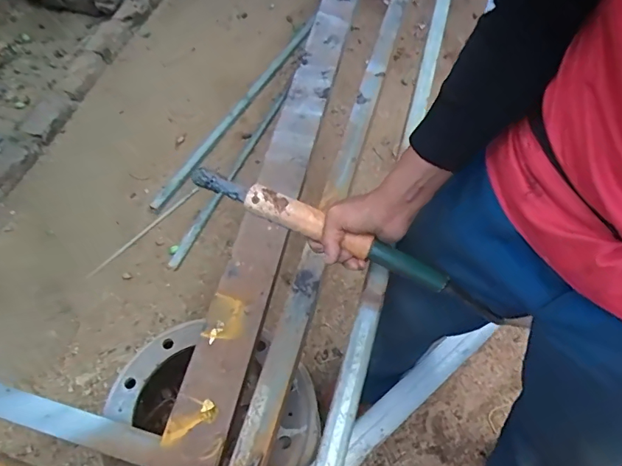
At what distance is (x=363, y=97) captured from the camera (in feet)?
3.557

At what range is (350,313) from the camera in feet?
4.339

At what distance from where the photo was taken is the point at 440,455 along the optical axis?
113.7cm

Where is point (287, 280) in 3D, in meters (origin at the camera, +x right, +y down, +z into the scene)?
(-0.072, 0.144, 1.406)

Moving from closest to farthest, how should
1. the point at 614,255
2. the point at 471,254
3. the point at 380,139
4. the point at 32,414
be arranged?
1. the point at 614,255
2. the point at 471,254
3. the point at 32,414
4. the point at 380,139

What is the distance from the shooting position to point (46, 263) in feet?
4.778

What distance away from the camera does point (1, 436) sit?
1.163m

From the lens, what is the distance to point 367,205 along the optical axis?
52.4 centimetres

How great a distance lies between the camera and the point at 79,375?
49.46 inches

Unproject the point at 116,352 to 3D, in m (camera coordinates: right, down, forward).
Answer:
(-0.539, 0.331, 1.285)

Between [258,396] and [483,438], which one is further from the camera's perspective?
[483,438]

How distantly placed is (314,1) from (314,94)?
4.593ft

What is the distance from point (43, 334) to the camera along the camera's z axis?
4.291 ft

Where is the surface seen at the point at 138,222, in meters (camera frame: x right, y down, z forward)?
(-0.583, -0.036, 1.575)

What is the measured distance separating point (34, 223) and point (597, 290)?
161.0cm

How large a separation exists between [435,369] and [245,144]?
1.034 meters

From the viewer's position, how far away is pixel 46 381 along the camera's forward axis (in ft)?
4.105

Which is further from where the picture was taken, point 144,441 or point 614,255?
point 144,441

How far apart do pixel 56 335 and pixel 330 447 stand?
109.0 centimetres

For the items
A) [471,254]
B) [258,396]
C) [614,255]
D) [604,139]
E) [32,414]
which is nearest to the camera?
[604,139]

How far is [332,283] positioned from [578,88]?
1030mm

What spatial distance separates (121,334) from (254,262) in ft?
2.087
